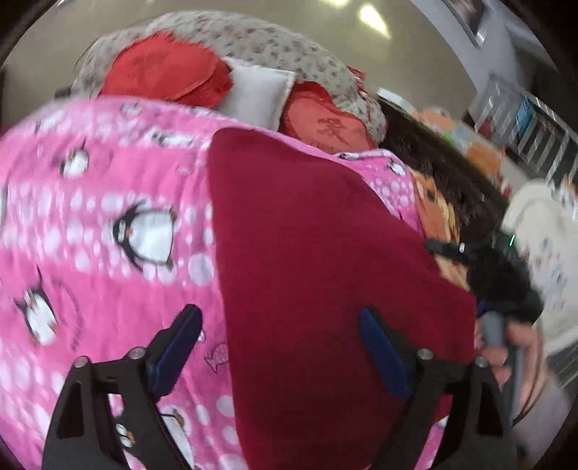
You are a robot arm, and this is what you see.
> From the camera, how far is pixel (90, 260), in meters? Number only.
0.113
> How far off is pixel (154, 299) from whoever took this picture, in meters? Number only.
0.126
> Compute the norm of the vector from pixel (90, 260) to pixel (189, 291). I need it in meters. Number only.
0.078
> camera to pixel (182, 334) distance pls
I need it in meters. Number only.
0.086
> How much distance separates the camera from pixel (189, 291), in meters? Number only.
0.139
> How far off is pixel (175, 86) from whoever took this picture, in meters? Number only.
0.388
